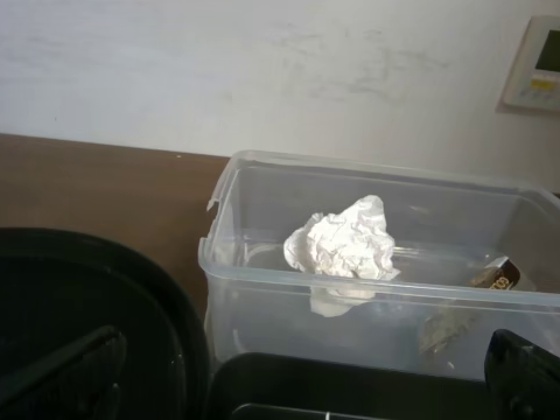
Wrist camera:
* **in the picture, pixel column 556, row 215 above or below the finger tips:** above
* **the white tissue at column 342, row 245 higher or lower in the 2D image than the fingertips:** higher
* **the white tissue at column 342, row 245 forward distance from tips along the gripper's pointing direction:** 21.2 cm
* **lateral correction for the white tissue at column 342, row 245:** right
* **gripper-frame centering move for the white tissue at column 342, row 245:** right by 3.2 cm; down by 9.2 cm
